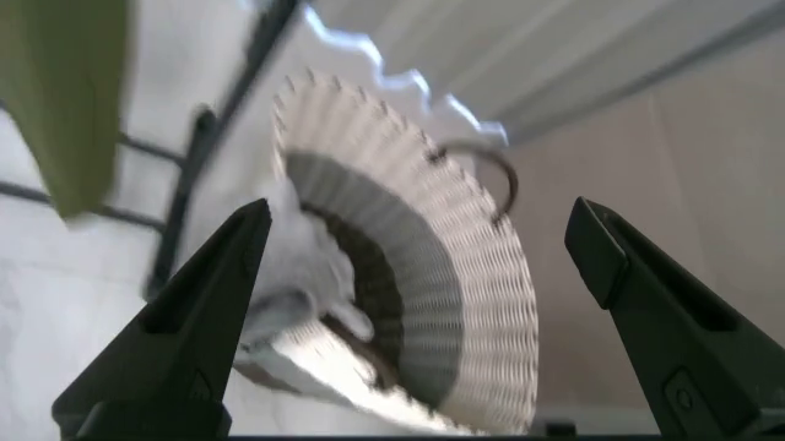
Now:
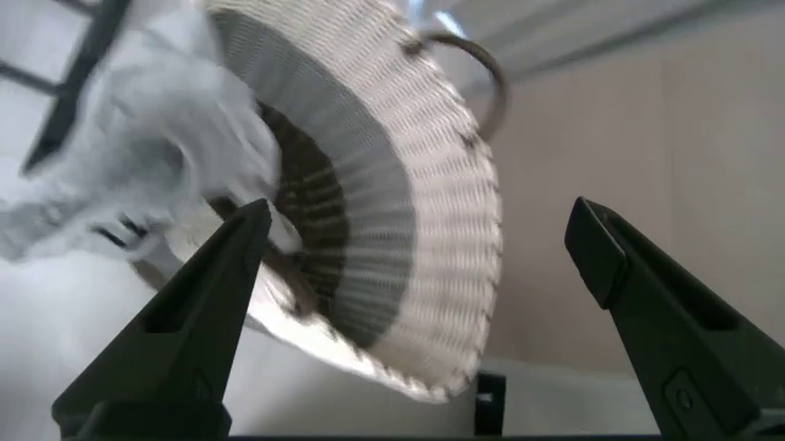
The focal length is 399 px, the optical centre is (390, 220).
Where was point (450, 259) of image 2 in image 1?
[496, 319]
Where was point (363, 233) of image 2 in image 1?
[415, 303]
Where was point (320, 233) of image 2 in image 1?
[377, 305]
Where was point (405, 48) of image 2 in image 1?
[429, 156]
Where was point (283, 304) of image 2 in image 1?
[367, 379]
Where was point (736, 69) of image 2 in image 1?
[730, 102]
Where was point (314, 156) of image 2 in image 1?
[364, 243]
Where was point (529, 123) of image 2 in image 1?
[549, 175]
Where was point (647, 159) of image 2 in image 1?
[666, 195]
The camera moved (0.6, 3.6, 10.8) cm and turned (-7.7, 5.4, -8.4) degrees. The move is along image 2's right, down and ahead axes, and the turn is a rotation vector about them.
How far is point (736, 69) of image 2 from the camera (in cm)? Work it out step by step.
In image 1: (730, 102)
Lens distortion: small
With the camera's turn undone = (730, 102) rotated by (7.7, -5.4, 8.4) degrees = (698, 100)
Shift in x = 698 - 736 = -38 px
Pixels from centre = 698 - 390 = 308 px
Depth = (focal length * move right - pixels from centre * move ahead) / shift = (399 * 0.6 - 308 * 10.8) / (-38) = (239.4 - 3326.4) / (-38) = -3087 / (-38) = 81.2 cm
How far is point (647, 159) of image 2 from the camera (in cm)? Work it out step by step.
In image 1: (666, 195)
Lens distortion: small
With the camera's turn undone = (666, 195) rotated by (7.7, -5.4, 8.4) degrees = (621, 180)
Shift in x = 621 - 647 = -26 px
Pixels from centre = 621 - 390 = 231 px
Depth = (focal length * move right - pixels from centre * move ahead) / shift = (399 * 0.6 - 231 * 10.8) / (-26) = (239.4 - 2494.8) / (-26) = -2255.4 / (-26) = 86.7 cm
